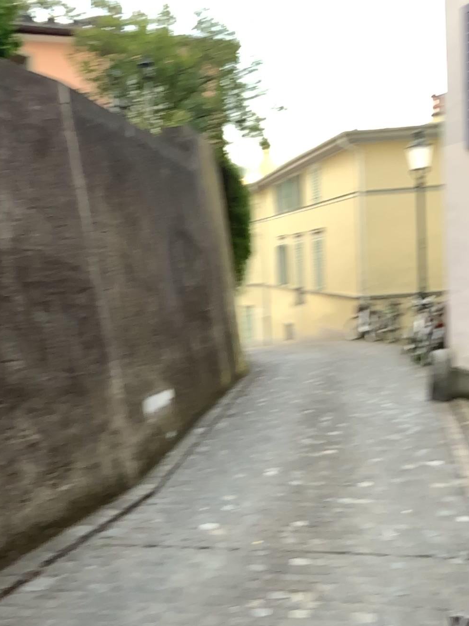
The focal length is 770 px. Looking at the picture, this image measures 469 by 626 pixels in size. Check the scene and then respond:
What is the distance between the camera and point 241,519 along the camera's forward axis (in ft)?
14.9

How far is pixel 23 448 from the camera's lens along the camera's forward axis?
4.17 m

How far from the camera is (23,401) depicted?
4228mm

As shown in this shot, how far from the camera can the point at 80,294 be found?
499cm

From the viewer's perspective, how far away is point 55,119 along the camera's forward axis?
498 centimetres

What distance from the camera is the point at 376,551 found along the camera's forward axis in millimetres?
3923

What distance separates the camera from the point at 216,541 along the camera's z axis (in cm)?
418

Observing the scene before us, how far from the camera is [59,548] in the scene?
13.4 feet

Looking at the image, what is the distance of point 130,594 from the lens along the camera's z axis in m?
3.48
